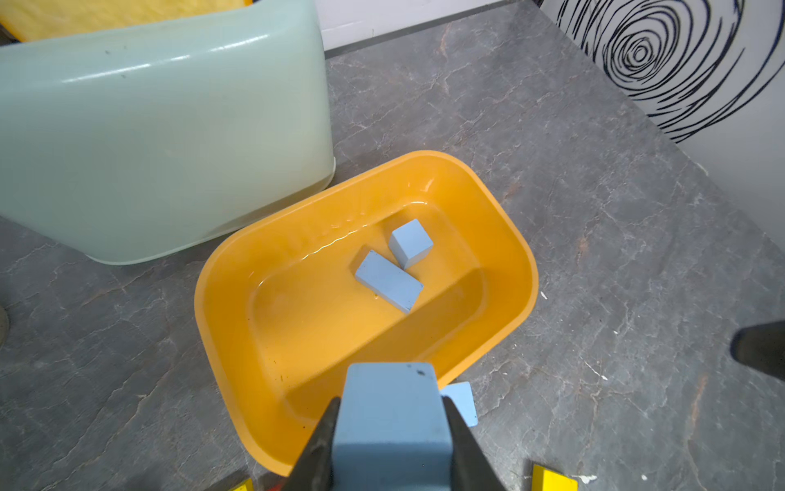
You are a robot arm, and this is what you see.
distance the glossy yellow plastic tub at (290, 321) and the blue brick at (380, 275)
I need it in cm.

8.9 cm.

Find the true width of the blue brick at (380, 275). I need it in cm.

3.0 cm.

The length of the blue brick at (380, 275) is what in cm?

5.9 cm.

